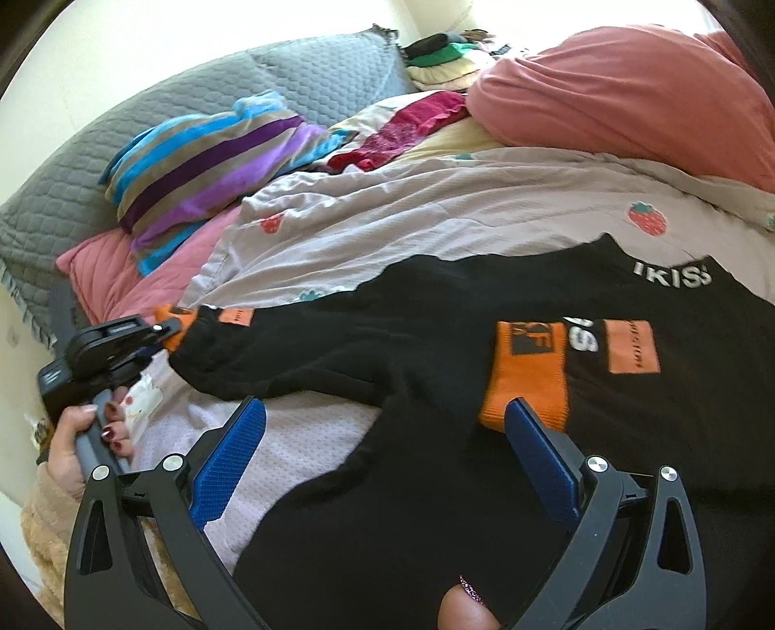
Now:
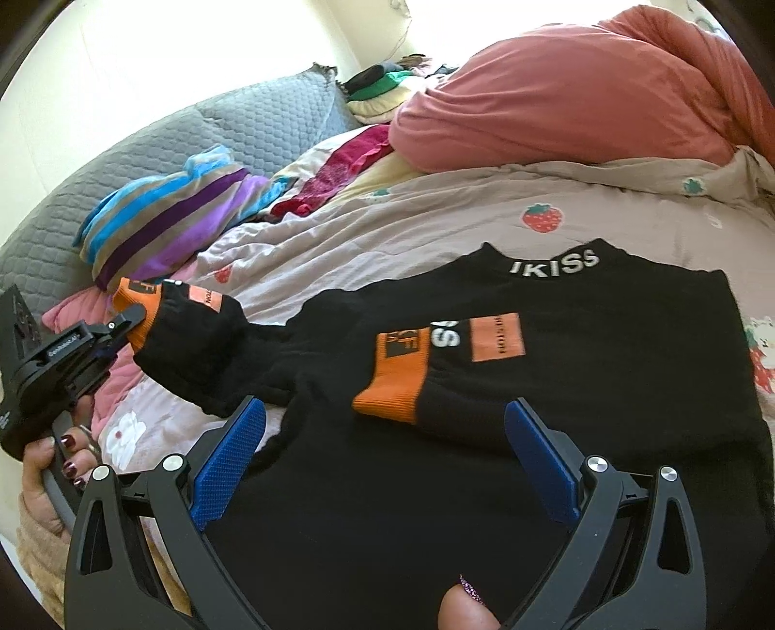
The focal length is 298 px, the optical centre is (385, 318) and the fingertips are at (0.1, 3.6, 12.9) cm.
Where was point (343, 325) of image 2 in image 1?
[446, 304]
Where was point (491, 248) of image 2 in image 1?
[612, 241]
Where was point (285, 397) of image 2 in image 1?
[367, 392]
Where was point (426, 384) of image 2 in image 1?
[572, 397]
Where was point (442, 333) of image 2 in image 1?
[580, 334]
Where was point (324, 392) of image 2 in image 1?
[428, 391]
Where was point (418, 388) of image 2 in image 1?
[564, 403]
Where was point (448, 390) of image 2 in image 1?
[593, 408]
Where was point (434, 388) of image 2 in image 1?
[580, 403]
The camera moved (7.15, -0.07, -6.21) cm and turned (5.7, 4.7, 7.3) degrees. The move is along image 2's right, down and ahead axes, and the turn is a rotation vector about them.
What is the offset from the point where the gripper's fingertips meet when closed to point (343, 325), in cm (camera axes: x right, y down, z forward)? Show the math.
Same point in image 1: (446, 304)
Lens distortion: small
Corrected for the turn = (446, 304) rotated by (-5.7, -4.7, -7.3) degrees = (421, 328)
Disparity in x = 421 - 343 = 78 px
Pixels from centre = 421 - 385 = 36 px
Depth = (focal length * move right - pixels from centre * move ahead) / disparity = (298 * 7.15 - 36 * (-6.21)) / 78 = (2130.7 - (-223.56)) / 78 = 2354.26 / 78 = 30.2 cm
Right of the camera = (x - centre x) * depth / focal length = (343 - 385) * 30.2 / 298 = -4.3 cm
Down from the camera = (y - centre y) * depth / focal length = (325 - 318) * 30.2 / 298 = 0.7 cm
From the fingertips = (right, down, depth) - fingertips = (-4.3, 0.7, 30.2) - (0.1, 3.6, 12.9) = (-4.4, -2.9, 17.3) cm
Between the fingers? no
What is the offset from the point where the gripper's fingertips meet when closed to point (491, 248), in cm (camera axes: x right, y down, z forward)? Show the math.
Same point in image 1: (612, 241)
Lens distortion: too large to triangulate
Depth by eye ~ 29.8 cm
Right of the camera ~ 11.4 cm
Down from the camera ~ -7.5 cm
From the fingertips = (right, down, depth) - fingertips = (11.4, -7.5, 29.8) - (0.1, 3.6, 12.9) = (11.3, -11.1, 16.9) cm
Between the fingers? no
